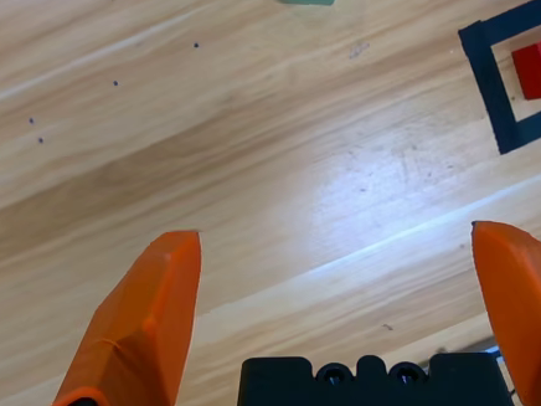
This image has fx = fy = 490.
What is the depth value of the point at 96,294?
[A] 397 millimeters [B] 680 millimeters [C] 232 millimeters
A

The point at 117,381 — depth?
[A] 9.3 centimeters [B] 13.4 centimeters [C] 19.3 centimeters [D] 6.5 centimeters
A

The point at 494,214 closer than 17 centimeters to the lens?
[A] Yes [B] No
B

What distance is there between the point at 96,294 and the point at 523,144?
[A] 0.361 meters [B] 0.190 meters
A

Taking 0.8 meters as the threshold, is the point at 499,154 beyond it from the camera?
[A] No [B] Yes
A

